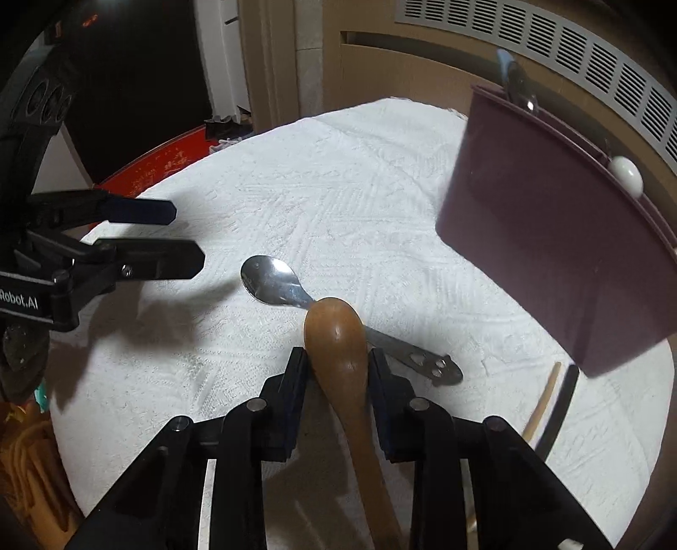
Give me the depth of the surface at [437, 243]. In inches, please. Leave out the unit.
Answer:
6.7
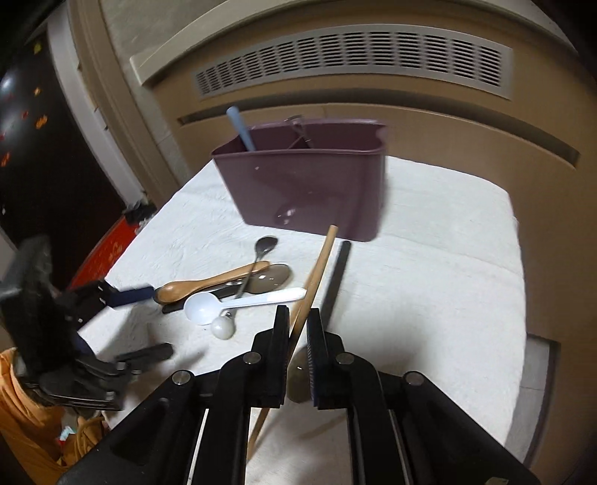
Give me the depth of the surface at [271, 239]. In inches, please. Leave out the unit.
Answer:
10.9
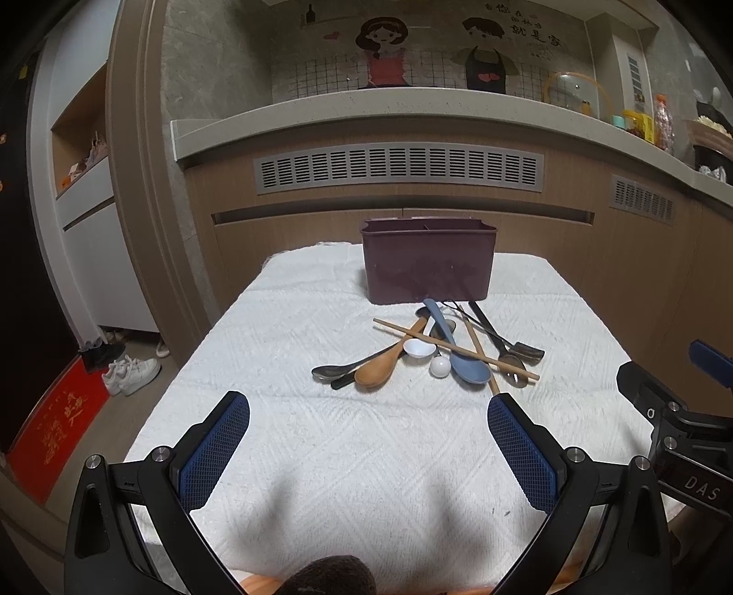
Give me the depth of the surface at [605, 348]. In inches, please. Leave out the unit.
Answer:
10.9
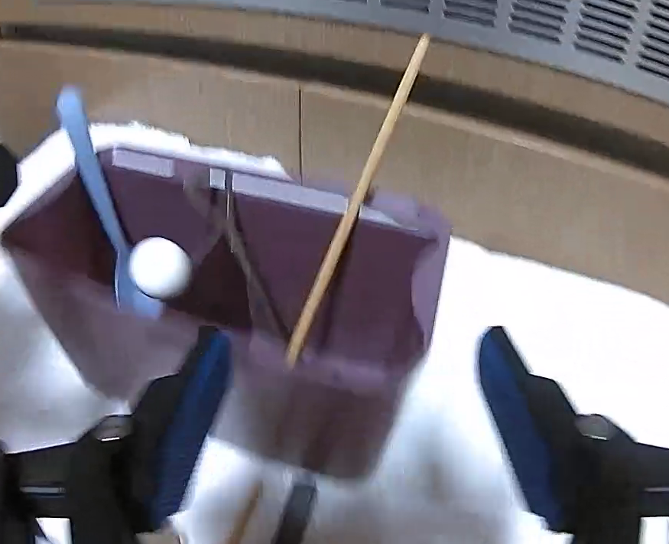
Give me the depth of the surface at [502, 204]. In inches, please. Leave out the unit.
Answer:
12.0
